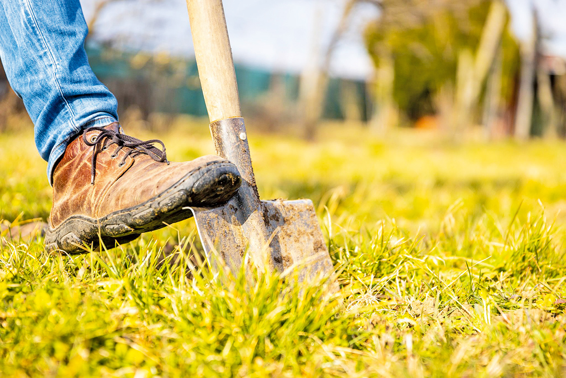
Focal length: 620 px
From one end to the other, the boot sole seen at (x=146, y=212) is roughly 27.1 cm.
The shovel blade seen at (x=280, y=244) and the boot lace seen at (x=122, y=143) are 28.1 cm apart.
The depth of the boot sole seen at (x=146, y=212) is 80.9 cm.
